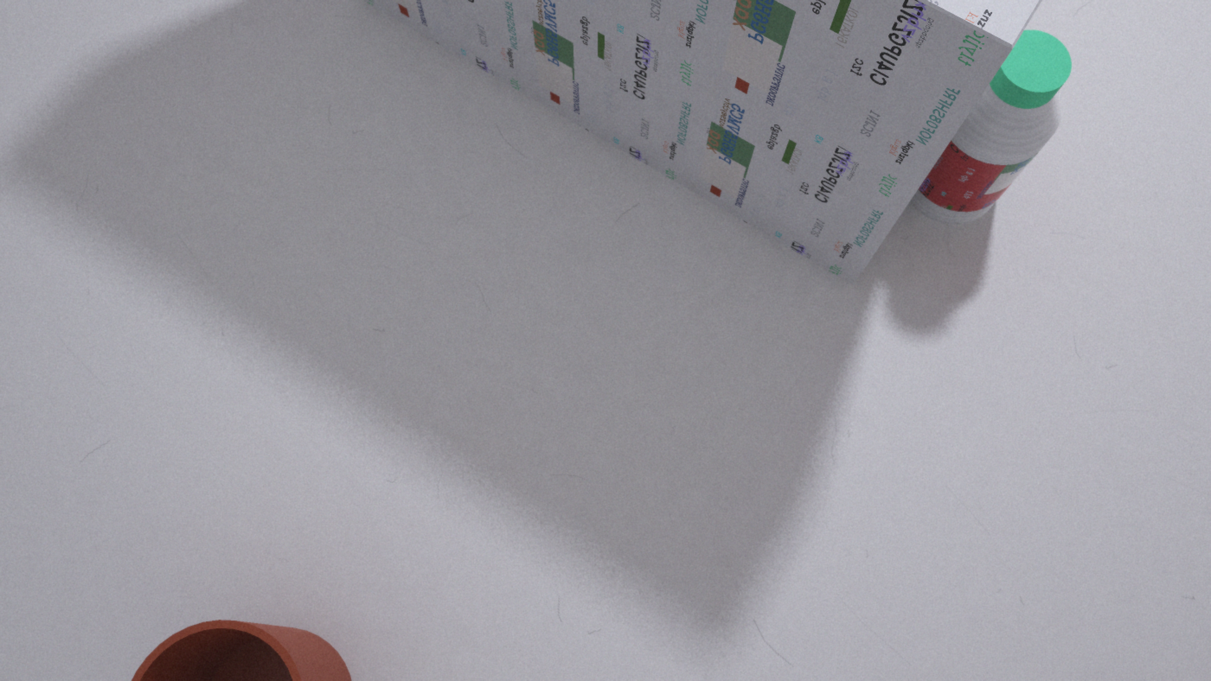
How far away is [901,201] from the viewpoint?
16.34 inches

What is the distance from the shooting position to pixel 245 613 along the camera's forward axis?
1.485 ft

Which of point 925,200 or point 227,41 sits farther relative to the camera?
point 227,41

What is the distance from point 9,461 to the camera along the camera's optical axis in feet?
1.550

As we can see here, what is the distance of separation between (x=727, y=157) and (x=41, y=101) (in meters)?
0.360

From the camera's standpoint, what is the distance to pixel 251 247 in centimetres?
50.7

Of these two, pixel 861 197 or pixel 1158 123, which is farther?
pixel 1158 123

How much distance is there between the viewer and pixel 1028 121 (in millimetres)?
432

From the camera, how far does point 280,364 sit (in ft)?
1.601

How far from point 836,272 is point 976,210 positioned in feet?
0.245

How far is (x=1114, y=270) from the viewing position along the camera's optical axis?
0.506 meters

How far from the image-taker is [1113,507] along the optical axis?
1.542 ft

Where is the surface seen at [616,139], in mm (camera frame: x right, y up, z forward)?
(6, 103, 517)

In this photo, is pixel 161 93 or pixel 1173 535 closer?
pixel 1173 535

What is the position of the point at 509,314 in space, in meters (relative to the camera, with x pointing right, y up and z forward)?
(-0.047, 0.013, 0.497)

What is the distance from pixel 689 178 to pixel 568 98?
7.3 centimetres

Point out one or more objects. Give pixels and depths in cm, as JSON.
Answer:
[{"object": "bottle", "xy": [999, 132], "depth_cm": 43.7}]

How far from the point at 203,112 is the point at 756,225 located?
294 mm
